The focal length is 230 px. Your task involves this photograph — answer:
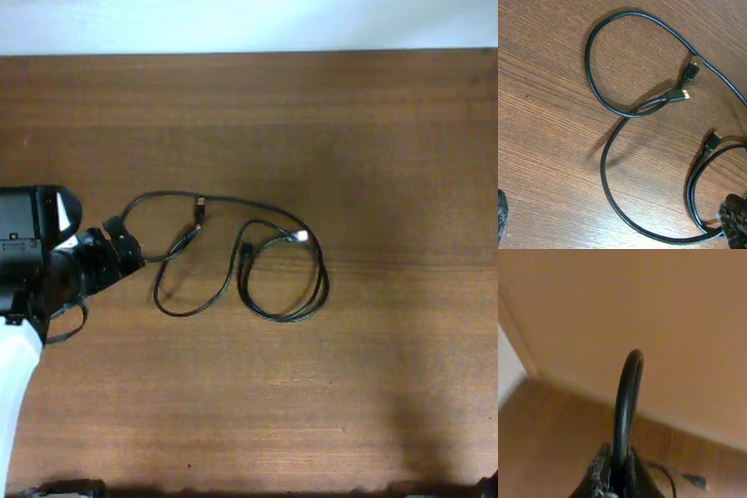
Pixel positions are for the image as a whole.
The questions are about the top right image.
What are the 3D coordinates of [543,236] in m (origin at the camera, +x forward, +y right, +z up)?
(0.238, -0.085, -0.121)

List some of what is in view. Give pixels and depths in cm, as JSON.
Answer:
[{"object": "bright-tipped plug", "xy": [683, 93], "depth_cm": 28.3}]

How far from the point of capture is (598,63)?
24.9 centimetres

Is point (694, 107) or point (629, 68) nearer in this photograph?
point (629, 68)

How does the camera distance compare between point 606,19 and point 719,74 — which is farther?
point 719,74

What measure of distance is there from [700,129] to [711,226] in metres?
0.142

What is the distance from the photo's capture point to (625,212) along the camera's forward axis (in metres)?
0.272

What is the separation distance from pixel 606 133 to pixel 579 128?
0.031 m

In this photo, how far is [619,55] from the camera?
25.8 centimetres

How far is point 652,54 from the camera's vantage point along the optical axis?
0.273m

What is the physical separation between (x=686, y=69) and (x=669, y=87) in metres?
0.032

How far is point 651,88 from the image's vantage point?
0.902 ft

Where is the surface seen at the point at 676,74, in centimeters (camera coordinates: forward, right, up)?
(28.7, 6.9, 6.4)

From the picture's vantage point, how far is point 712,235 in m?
0.313

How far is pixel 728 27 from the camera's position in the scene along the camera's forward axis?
0.313 m

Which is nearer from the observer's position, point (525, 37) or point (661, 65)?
point (525, 37)

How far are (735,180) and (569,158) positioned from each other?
0.808 feet

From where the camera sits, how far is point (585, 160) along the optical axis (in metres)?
0.250
